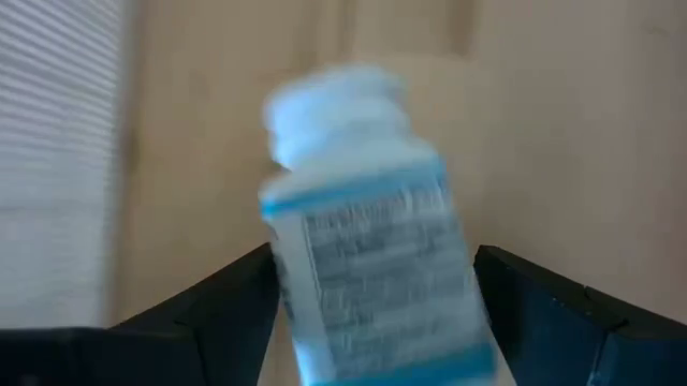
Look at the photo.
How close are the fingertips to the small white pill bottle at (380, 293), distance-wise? Roughly 2.9 centimetres
